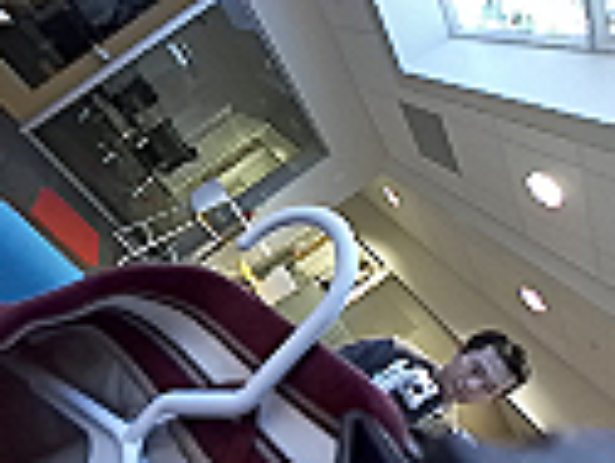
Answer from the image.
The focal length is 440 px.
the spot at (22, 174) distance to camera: 272 centimeters
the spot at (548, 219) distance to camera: 262 centimeters
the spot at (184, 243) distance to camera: 367 centimeters
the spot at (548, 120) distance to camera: 216 centimeters
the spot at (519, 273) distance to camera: 330 centimeters
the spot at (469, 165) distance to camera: 296 centimeters
